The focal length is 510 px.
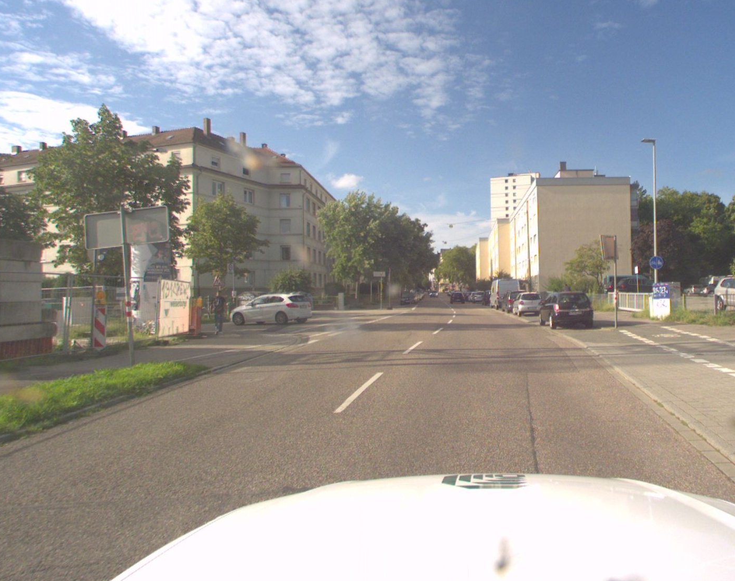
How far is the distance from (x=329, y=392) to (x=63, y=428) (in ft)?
10.5

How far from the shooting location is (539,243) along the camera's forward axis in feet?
207

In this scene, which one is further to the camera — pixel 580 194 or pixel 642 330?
pixel 580 194

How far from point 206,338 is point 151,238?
30.4 ft

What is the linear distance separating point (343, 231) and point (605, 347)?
37302mm

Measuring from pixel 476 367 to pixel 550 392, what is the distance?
108 inches

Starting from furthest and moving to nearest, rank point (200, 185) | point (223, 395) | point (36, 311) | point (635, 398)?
point (200, 185)
point (36, 311)
point (223, 395)
point (635, 398)

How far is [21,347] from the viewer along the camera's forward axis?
15.7 m

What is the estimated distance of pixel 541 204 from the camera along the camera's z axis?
6311 cm

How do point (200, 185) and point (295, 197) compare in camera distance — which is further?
point (295, 197)

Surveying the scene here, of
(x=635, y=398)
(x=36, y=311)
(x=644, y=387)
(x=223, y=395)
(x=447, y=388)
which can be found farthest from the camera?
(x=36, y=311)

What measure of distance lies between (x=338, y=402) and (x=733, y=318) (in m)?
16.1

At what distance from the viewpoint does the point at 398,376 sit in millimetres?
9100

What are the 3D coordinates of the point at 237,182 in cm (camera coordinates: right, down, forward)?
(-1304, -1136, 5785)

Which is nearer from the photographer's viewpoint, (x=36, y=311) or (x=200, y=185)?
(x=36, y=311)

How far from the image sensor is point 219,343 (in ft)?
58.2

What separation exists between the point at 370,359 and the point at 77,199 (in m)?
16.3

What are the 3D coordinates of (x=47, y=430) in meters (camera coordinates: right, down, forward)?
(-3.73, 1.66, 7.17)

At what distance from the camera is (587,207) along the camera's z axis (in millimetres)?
61932

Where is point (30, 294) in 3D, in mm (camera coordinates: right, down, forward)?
(-8287, 66, 15170)

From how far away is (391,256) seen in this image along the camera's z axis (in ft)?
161

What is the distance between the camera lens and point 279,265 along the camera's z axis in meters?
62.2

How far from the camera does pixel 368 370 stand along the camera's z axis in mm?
10004
